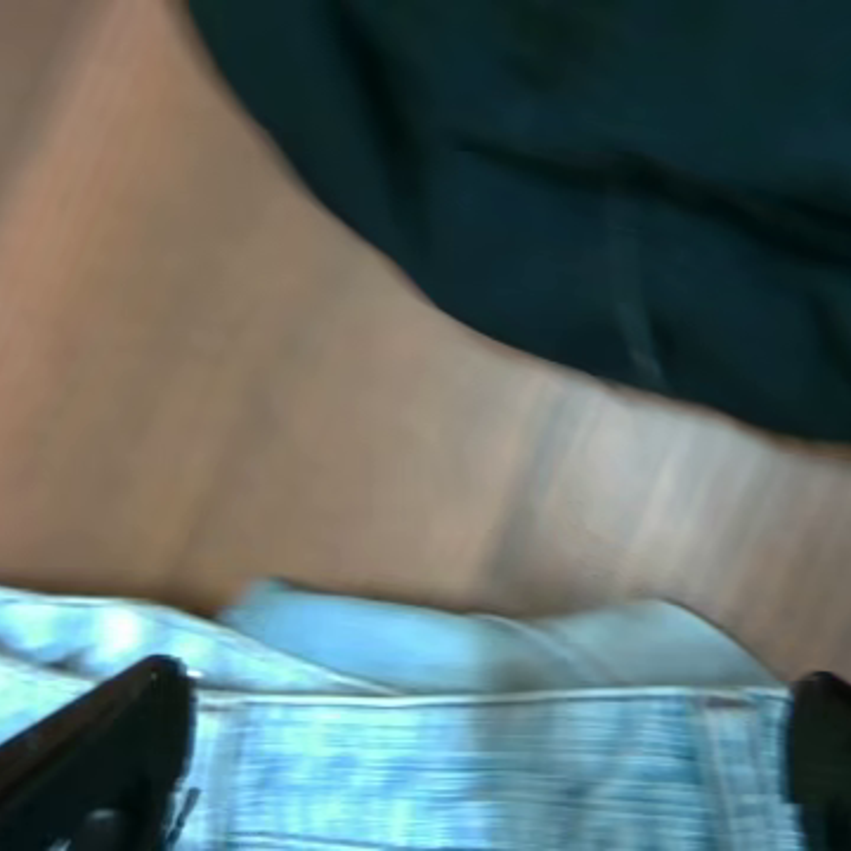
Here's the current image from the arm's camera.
Operator: I need the approach-axis distance from the fingertips to the black garment seen at (731, 197).
A) 0.097 meters
B) 0.062 meters
Robot: A)
Operator: How much should the hand move in the plane perpendicular to the gripper's axis to point right at the black garment seen at (731, 197)?
A) left 0.051 meters; up 0.045 meters
B) right 0.051 meters; up 0.045 meters
C) left 0.051 meters; down 0.045 meters
D) right 0.051 meters; down 0.045 meters
Robot: B)
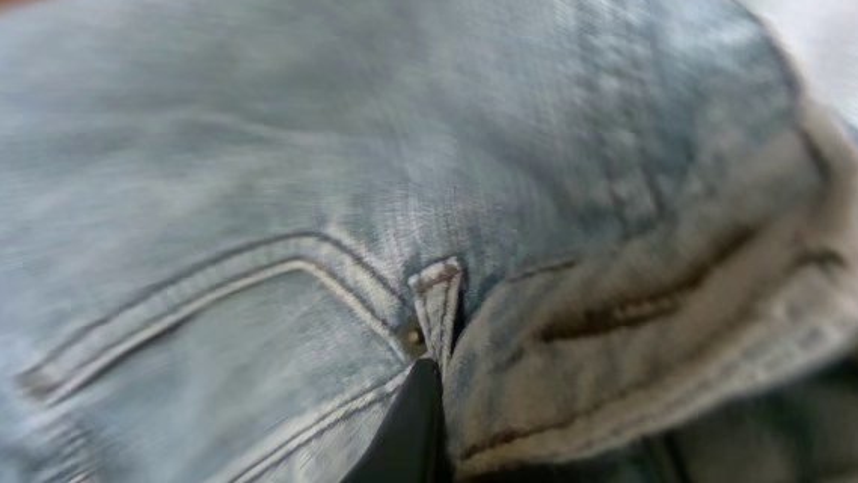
Operator: I need the approach-axis distance from the fingertips to the denim seen at (358, 156).
A) 0.061 meters
B) 0.041 meters
Robot: A)
Operator: How much should the hand move in the plane perpendicular to the gripper's axis to point right at the denim seen at (358, 156)?
A) left 0.028 meters; up 0.026 meters
B) right 0.028 meters; up 0.026 meters
C) left 0.028 meters; down 0.026 meters
D) right 0.028 meters; down 0.026 meters
Robot: A)
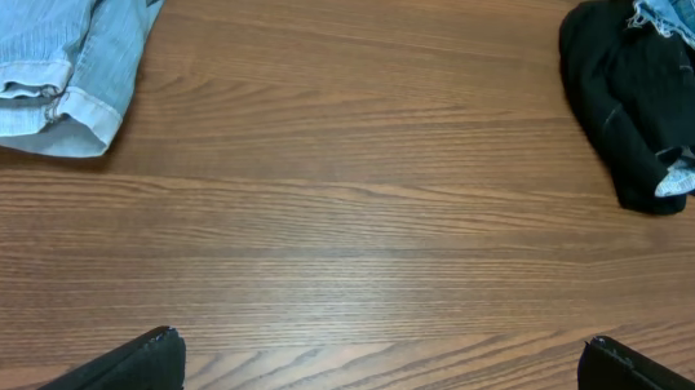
Operator: I need the approach-axis distance from the fingertips to the denim seen at (61, 20).
A) 0.313 meters
B) 0.580 meters
Robot: A)
Operator: How much should the hand move in the plane perpendicular to the gripper's axis to point right at the denim seen at (61, 20)?
A) left 0.275 meters; down 0.057 meters
B) right 0.275 meters; down 0.057 meters
C) right 0.275 meters; up 0.057 meters
D) left 0.275 meters; up 0.057 meters
Robot: D)
